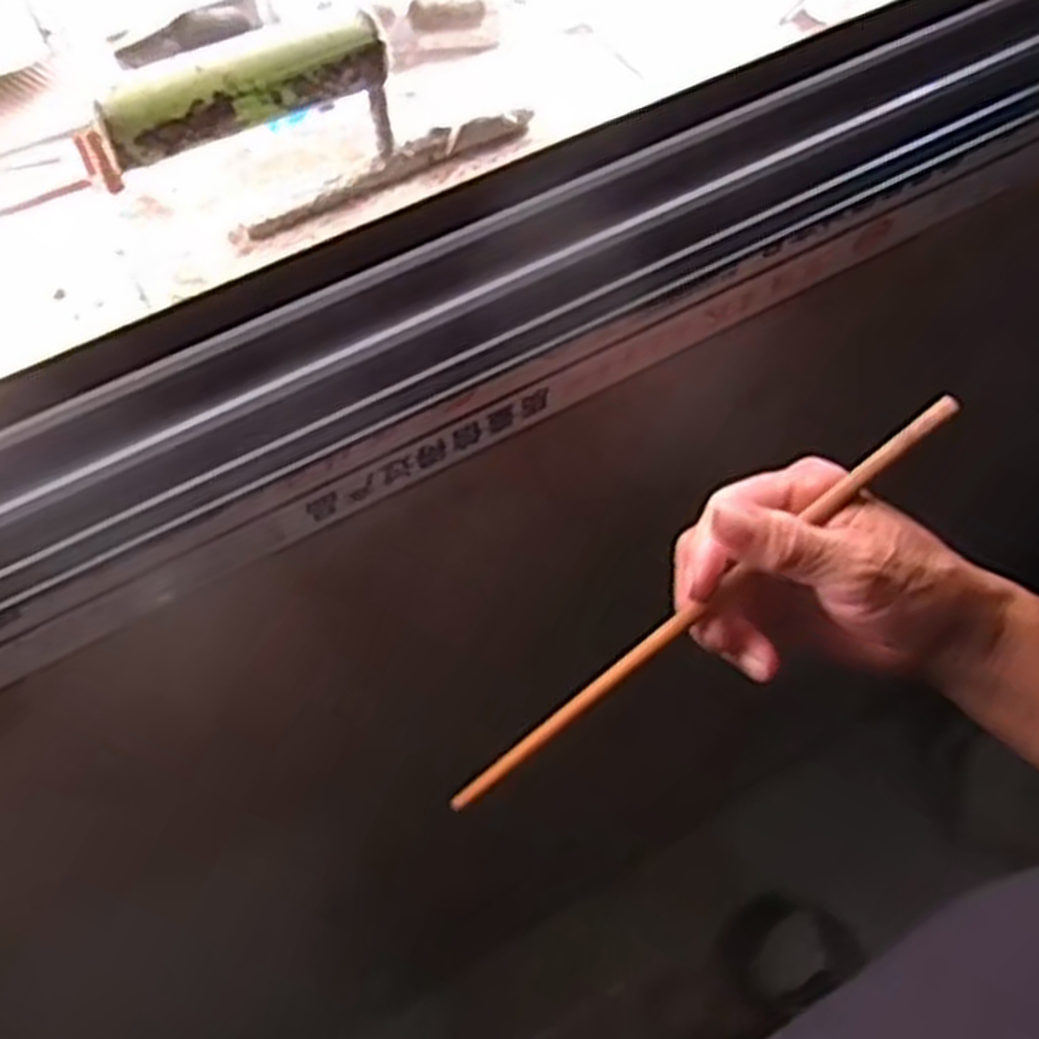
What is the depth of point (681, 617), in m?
0.393
